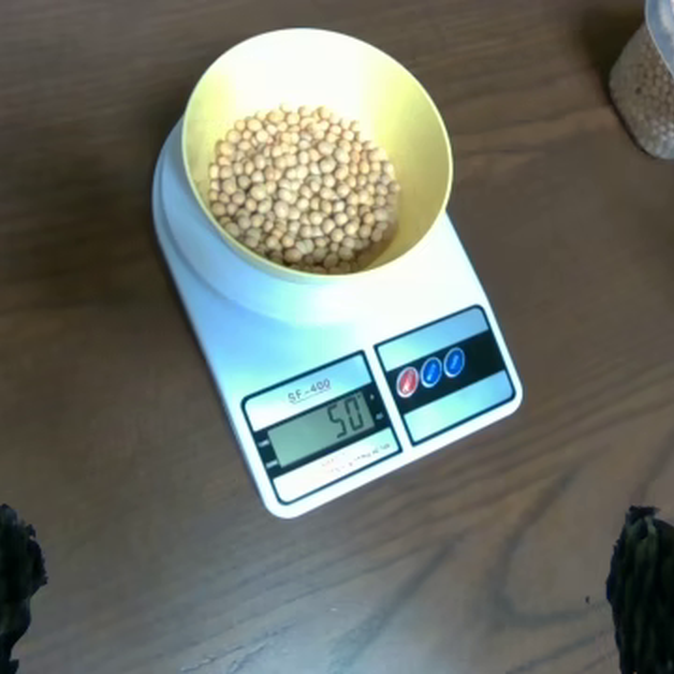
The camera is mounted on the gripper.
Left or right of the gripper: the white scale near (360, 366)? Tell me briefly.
Right, no doubt.

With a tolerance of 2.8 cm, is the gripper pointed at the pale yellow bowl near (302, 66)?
No

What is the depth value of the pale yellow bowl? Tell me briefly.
Approximately 28.8 cm.

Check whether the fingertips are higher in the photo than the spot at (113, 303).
No.

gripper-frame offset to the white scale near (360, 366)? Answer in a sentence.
It's 1.5 cm right, 7.5 cm down and 19.9 cm forward in the gripper's frame.

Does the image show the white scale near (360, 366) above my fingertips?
Yes.

